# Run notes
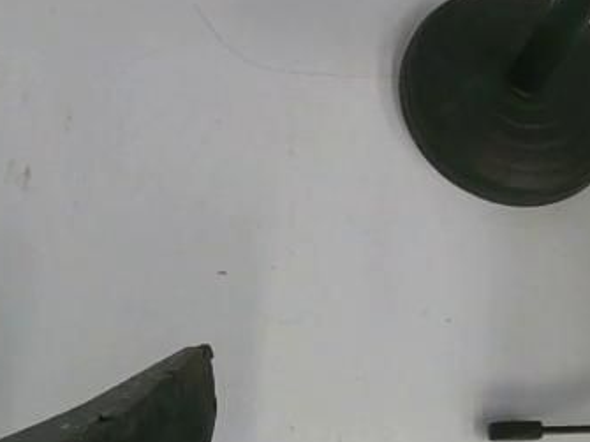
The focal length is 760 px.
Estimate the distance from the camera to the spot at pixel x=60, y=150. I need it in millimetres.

338 millimeters

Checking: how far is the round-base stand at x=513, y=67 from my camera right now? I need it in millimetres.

335 millimeters

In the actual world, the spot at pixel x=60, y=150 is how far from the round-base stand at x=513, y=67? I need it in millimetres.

196 millimeters

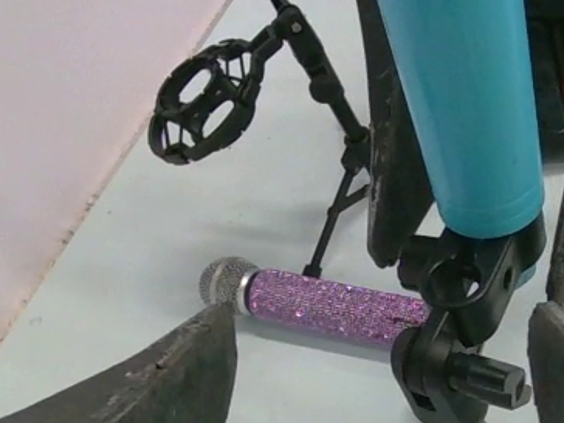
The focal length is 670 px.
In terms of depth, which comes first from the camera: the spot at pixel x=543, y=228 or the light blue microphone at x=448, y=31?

The light blue microphone at x=448, y=31

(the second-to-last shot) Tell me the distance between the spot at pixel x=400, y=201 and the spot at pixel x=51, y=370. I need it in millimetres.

156 millimeters

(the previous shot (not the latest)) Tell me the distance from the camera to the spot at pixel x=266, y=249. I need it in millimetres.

328 millimeters

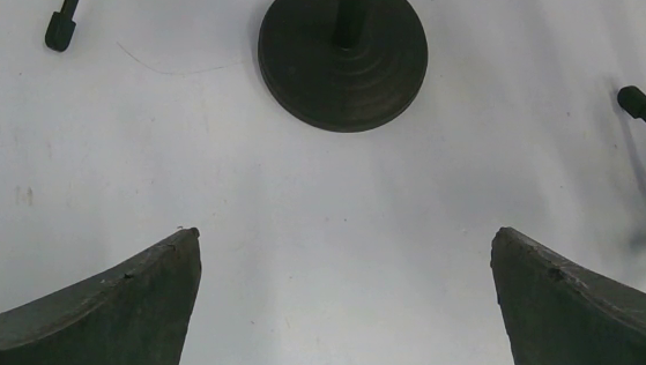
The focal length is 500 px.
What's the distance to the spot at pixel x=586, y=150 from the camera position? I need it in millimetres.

324 millimeters

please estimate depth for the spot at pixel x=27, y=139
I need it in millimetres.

302 millimeters

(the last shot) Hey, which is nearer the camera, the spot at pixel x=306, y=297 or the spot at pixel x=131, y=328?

The spot at pixel x=131, y=328

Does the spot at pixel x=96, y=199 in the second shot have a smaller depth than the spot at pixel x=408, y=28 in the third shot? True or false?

False

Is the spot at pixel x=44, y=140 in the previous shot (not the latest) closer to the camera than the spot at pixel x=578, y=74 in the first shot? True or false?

False

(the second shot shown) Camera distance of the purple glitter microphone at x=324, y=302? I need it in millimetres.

496 millimeters

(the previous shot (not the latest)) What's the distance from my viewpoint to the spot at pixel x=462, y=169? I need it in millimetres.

171 millimeters

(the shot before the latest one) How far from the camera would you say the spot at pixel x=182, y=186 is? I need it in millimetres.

718 millimeters

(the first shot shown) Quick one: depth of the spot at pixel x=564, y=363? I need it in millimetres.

317 millimeters

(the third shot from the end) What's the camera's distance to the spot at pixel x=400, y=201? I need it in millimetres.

338 millimeters

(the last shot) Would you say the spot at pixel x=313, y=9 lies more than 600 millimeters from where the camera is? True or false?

False

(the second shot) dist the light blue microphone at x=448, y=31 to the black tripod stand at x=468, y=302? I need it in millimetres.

74 millimeters

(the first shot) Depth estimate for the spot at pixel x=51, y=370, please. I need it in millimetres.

309 millimeters

